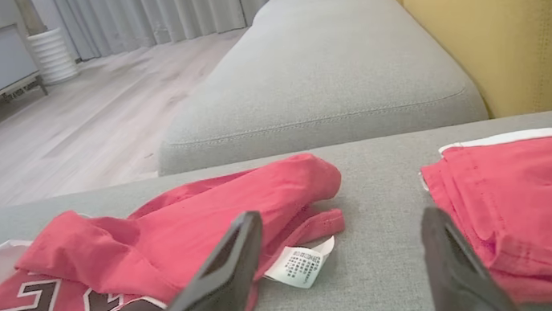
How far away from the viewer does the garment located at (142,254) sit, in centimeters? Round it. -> 27 centimeters, roughly.
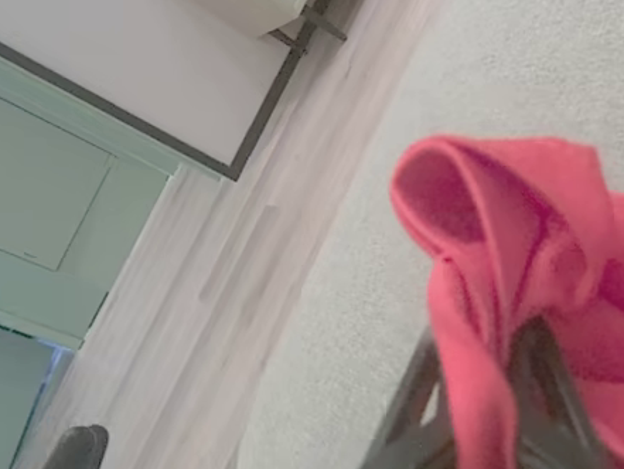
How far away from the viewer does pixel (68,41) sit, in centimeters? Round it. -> 209 centimeters, roughly.
